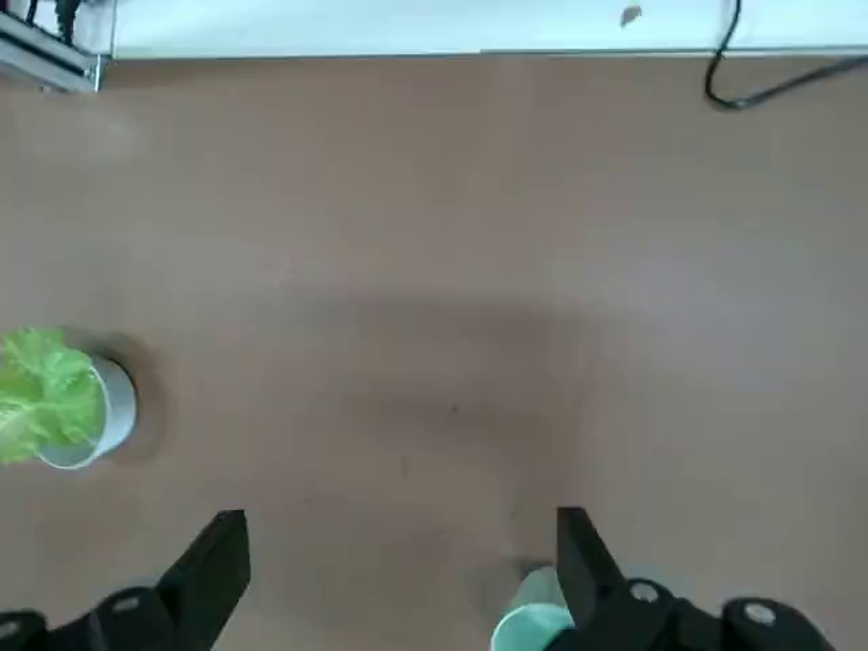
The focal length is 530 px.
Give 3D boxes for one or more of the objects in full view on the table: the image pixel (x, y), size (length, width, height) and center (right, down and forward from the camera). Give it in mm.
white cup: [118, 391], [122, 68, 45], [-341, 98, 543] mm

